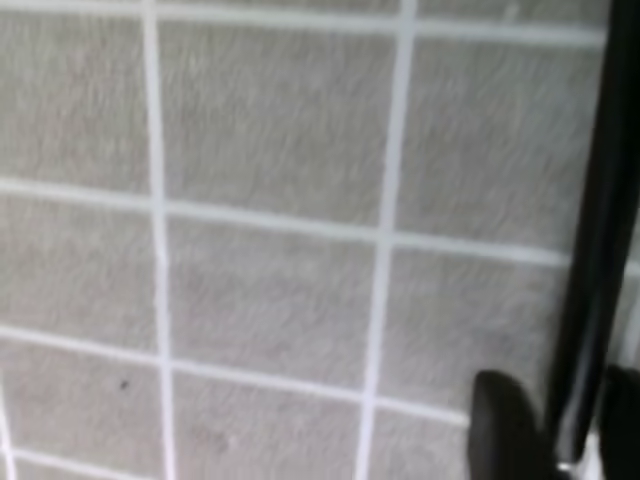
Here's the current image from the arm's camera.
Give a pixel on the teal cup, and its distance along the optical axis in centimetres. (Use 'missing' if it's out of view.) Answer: missing
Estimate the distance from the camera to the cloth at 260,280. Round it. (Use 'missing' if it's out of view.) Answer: Around 13 cm
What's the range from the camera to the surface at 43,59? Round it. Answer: Around 12 cm
